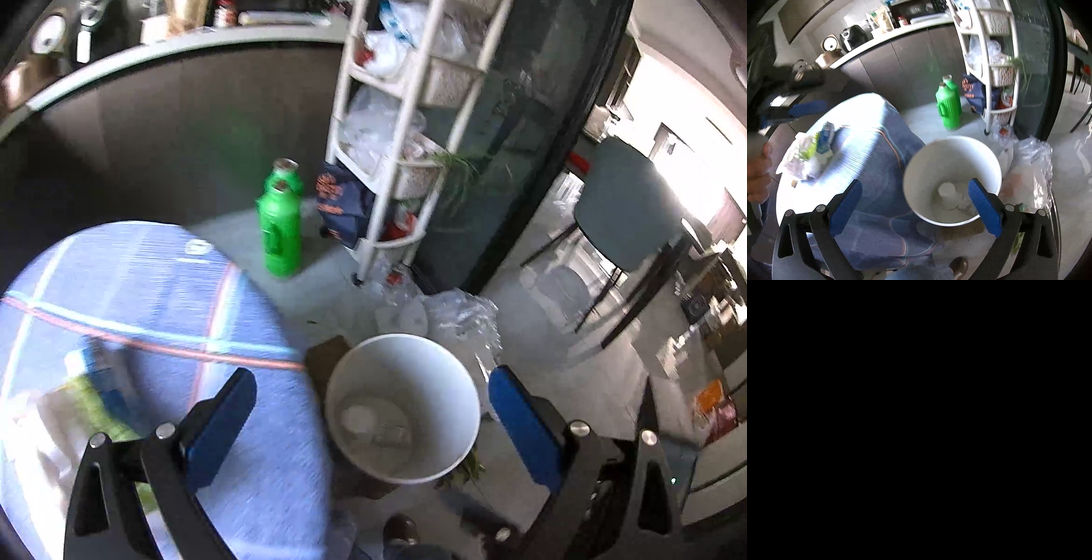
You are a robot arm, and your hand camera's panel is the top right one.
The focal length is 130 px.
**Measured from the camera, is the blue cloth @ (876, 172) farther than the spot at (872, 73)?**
No

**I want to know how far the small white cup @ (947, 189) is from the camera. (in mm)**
330 millimeters

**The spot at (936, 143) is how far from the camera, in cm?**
30.5 centimeters

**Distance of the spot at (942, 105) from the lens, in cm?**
81.0 centimeters

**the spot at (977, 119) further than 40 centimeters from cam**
Yes

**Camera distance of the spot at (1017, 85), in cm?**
51.4 centimeters

